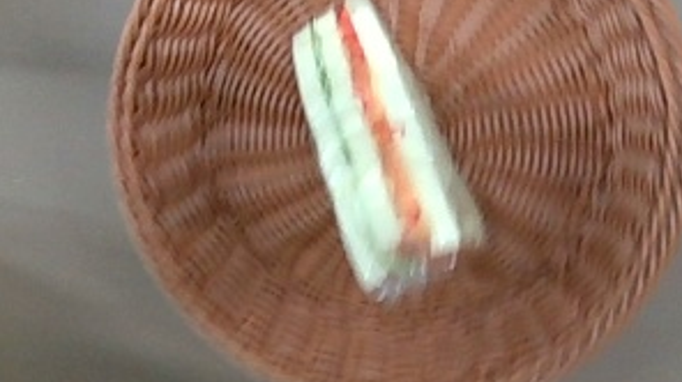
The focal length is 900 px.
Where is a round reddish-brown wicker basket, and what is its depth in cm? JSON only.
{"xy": [535, 24], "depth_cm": 45.6}
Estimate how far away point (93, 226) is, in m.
0.533
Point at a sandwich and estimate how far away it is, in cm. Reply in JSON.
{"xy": [406, 215], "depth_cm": 38.1}
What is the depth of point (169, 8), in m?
0.444
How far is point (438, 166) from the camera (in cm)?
39.3
